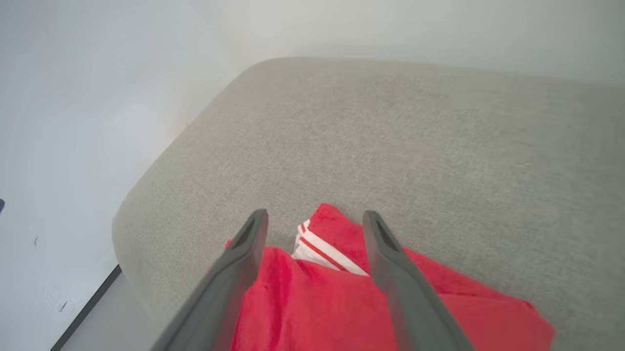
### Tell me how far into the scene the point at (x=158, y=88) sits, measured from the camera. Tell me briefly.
Depth: 32.0 in.

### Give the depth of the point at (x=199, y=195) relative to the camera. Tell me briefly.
14.2 in.

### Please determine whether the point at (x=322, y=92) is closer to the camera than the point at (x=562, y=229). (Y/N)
N

